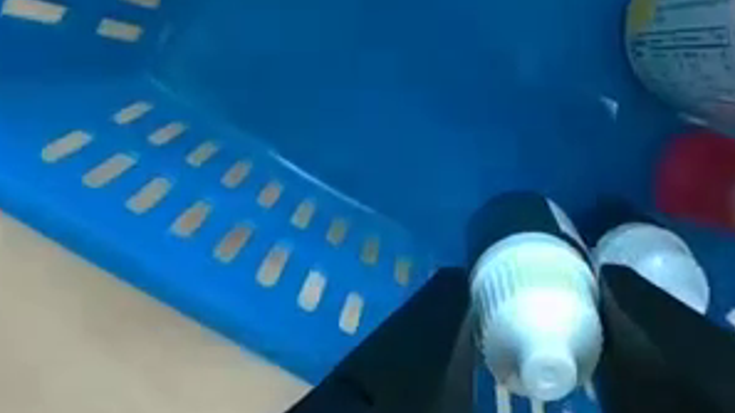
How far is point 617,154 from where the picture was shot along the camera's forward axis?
0.16 meters

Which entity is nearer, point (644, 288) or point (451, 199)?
point (644, 288)

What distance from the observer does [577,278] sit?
9.8cm

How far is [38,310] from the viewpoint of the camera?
6.76 inches

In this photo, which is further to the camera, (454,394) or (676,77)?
(676,77)

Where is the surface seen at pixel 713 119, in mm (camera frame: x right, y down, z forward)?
(61, -15, 137)

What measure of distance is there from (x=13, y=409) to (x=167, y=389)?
0.03 m

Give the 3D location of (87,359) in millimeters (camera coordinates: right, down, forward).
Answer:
(-56, 31, 173)

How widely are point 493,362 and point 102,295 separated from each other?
0.10m

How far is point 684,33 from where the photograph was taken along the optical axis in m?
0.12

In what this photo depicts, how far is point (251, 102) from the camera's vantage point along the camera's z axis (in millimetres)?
160

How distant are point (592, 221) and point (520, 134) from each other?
2.4 cm

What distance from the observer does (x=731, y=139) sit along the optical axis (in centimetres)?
14.6

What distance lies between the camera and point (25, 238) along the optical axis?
6.65 inches

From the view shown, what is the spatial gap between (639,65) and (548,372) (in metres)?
0.08

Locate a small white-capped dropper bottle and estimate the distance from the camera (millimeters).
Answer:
(533, 315), 92 millimeters

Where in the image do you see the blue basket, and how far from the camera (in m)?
[303,55], 0.159 m

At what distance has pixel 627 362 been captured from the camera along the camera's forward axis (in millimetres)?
87

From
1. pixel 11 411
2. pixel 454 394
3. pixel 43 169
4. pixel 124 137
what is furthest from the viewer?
pixel 11 411
